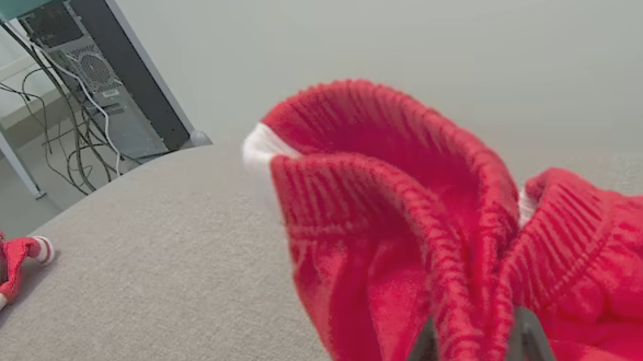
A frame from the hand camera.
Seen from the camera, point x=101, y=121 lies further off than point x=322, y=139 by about six feet.
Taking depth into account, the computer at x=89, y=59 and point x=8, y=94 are four feet apart.
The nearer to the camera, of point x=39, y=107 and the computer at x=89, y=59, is the computer at x=89, y=59.
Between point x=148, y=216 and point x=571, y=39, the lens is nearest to point x=148, y=216.
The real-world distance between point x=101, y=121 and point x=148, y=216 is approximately five feet.
